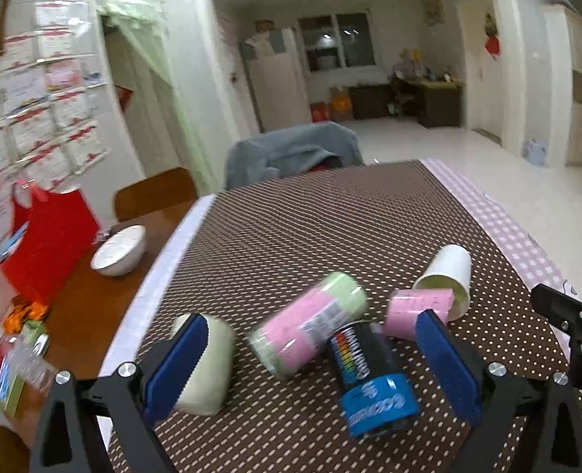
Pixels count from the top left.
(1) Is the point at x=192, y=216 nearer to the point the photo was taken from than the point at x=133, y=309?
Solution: Nope.
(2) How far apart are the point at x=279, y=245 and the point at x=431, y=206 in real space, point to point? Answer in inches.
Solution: 12.4 inches.
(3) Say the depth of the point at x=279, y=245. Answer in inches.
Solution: 19.1 inches.
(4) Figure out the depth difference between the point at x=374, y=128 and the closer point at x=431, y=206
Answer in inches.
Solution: 125.3 inches.
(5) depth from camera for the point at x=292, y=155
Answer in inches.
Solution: 36.5 inches.
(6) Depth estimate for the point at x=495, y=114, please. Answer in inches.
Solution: 100.9 inches.
